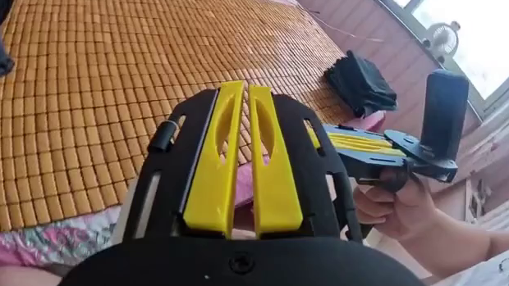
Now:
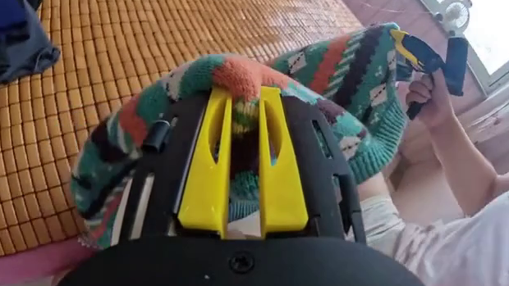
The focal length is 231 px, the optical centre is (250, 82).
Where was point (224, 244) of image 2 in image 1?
on the gripper
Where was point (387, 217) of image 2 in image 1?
hidden
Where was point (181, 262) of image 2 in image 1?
on the gripper
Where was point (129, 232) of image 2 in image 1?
on the gripper
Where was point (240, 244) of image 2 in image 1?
on the gripper
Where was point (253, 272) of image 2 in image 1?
on the gripper
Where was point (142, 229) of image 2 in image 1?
on the gripper
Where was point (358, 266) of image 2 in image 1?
on the gripper
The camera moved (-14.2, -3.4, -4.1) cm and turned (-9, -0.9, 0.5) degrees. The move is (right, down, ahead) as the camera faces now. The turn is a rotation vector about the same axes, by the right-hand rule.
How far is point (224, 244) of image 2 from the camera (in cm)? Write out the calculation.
Same point in image 1: it moves with the camera, so can't triangulate
Depth by eye: about 5.0 cm
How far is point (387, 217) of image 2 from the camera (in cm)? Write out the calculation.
Same point in image 1: hidden, so can't triangulate
Depth by eye: about 49.2 cm
